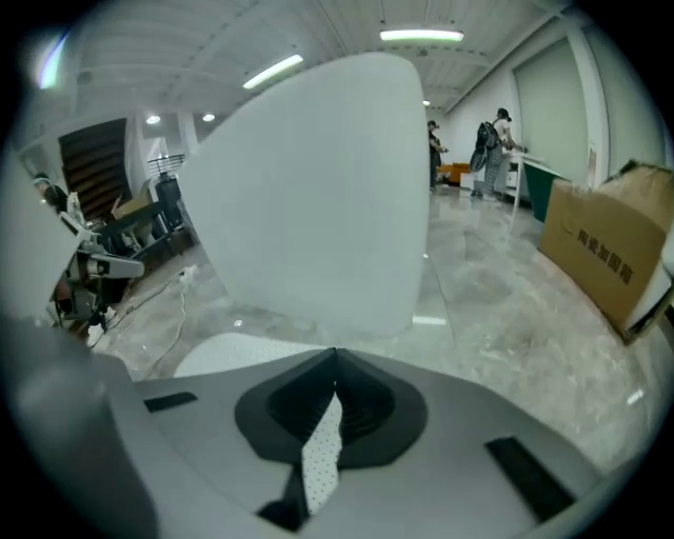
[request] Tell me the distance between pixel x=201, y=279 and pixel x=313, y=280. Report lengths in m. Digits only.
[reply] 1.08
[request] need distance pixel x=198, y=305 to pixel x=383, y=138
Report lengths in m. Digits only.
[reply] 1.02
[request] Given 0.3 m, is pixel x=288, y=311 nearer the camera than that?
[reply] No.
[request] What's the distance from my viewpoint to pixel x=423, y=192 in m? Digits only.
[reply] 0.23
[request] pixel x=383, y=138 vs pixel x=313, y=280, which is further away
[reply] pixel x=313, y=280
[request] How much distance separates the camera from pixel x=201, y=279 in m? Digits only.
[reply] 0.93
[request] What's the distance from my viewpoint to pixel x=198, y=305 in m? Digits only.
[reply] 0.67
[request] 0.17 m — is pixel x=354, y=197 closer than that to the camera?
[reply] No.
